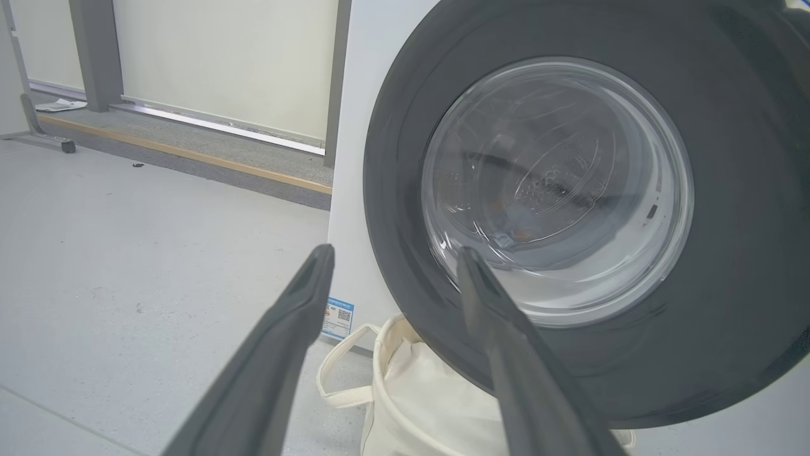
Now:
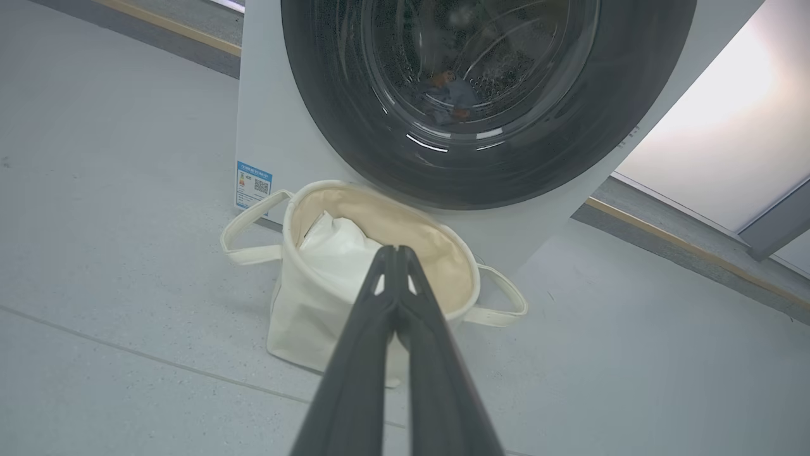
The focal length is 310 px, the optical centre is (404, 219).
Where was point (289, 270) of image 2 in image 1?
[381, 413]
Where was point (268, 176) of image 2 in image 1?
[350, 306]
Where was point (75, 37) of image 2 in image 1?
[189, 191]
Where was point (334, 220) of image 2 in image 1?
[412, 345]
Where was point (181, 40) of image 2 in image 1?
[269, 183]
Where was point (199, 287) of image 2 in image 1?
[293, 422]
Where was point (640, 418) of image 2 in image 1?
out of view
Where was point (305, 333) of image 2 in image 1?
out of view
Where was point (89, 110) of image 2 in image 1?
[201, 254]
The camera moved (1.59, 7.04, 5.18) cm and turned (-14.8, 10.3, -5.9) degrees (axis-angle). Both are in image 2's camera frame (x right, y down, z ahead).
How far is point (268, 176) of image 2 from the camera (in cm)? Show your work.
Same point in image 1: (350, 306)
Lens distortion: small
Corrected for the turn = (350, 306) rotated by (14.8, -10.3, 5.9) degrees = (288, 217)
Disparity in y = 217 - 176 = 41 px
Pixels from centre = 217 - 219 = -2 px
Depth = (focal length * move down - pixels from centre * move ahead) / disparity = (310 * 7.04 - (-2) * 5.18) / 41 = (2182.4 - (-10.36)) / 41 = 2192.76 / 41 = 53.5 cm
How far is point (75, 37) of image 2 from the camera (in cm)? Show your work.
Same point in image 1: (189, 191)
Lens distortion: too large to triangulate
Estimated depth: about 75.9 cm
